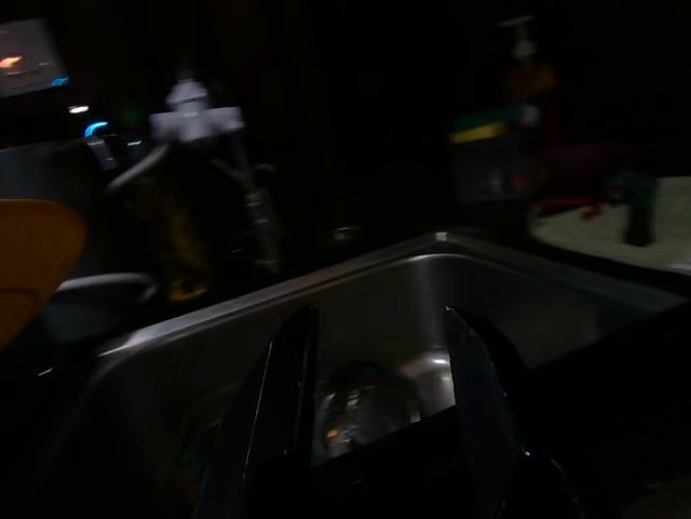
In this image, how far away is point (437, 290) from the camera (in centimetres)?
61.5

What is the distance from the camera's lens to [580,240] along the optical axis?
0.452 metres

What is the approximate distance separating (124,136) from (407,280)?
0.421 m

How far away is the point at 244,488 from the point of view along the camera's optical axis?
0.063 meters

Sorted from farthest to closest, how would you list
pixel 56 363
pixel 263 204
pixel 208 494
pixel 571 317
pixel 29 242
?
pixel 263 204 > pixel 56 363 > pixel 571 317 > pixel 29 242 > pixel 208 494

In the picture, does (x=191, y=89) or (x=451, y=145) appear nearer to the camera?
(x=191, y=89)

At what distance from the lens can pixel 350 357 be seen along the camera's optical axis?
2.057ft

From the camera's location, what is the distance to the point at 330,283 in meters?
0.615

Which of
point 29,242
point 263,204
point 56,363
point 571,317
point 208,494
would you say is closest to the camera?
point 208,494

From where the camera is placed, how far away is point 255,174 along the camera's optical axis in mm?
622

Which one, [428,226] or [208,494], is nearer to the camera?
[208,494]

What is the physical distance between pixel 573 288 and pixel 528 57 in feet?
1.451

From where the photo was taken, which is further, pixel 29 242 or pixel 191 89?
pixel 191 89

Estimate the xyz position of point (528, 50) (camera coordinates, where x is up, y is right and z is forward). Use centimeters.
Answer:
(32.5, 29.3, 70.0)

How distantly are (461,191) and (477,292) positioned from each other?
0.730 ft

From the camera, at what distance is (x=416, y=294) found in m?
0.627

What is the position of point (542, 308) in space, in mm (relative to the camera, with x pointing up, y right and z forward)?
(-60, 211, 469)

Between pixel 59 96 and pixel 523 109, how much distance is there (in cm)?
67.3

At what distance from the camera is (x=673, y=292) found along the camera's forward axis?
351 mm

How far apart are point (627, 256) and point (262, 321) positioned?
1.405 ft

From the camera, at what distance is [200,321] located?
0.583 meters

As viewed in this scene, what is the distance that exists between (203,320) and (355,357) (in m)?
0.218

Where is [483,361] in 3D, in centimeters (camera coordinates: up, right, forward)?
(-2.2, 2.7, 8.7)
